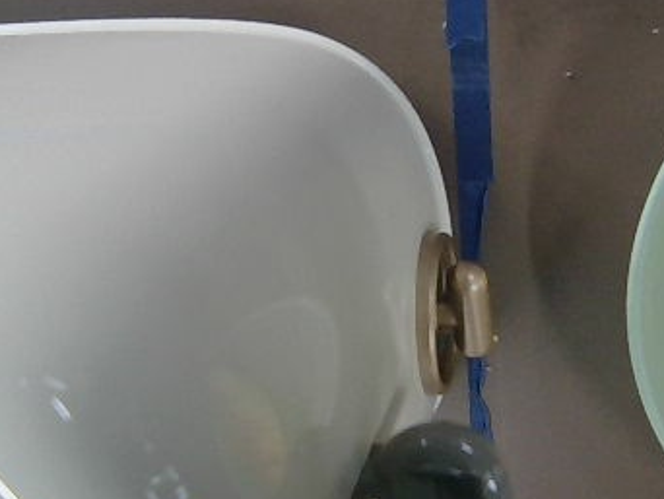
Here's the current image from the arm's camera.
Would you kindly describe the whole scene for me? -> A large, glossy, pale grey or white dish-like object with a rounded corner fills much of the left side, with a bronze-coloured fitting at its right edge. A strip of blue tape runs down the brownish surface beside it, and the curved edge of a pale green object shows at the far right. A dark, shiny, rounded shape is partly visible at the bottom.
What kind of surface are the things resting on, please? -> A plain brownish surface
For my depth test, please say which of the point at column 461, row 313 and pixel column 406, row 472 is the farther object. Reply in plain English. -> Of the point at column 461, row 313 and pixel column 406, row 472, the one sitting further away is the point at column 461, row 313.
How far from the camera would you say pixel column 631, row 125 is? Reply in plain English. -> Relative to the camera, pixel column 631, row 125 sits at a depth of 0.228 m.
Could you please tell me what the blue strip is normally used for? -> Marking or sticking things down
